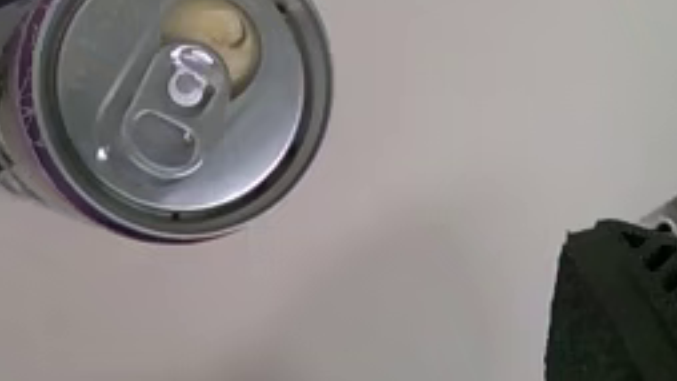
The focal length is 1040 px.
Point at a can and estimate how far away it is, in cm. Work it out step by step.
Pixel: (158, 99)
Opposite edges: (23, 23), (318, 141)
Size in the image = √((318 − 23)² + (141 − 23)²) = 318 px
Real size ≈ 5.6 cm
Depth = focal length × real size ÷ size in the image = 1040 × 5.6 ÷ 318 = 18.3 cm
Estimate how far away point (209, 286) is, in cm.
34.0
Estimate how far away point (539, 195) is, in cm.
37.8
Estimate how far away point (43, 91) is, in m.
0.17
